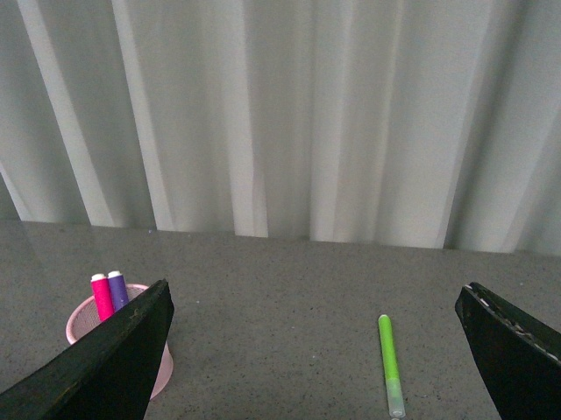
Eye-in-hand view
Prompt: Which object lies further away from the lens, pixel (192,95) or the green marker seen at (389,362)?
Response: pixel (192,95)

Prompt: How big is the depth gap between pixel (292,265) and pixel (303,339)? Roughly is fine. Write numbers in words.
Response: fourteen centimetres

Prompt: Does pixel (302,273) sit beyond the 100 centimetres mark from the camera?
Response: no

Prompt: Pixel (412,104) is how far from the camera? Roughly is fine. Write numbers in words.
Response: fifty-three centimetres

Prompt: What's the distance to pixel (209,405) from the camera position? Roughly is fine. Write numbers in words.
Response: thirty-seven centimetres

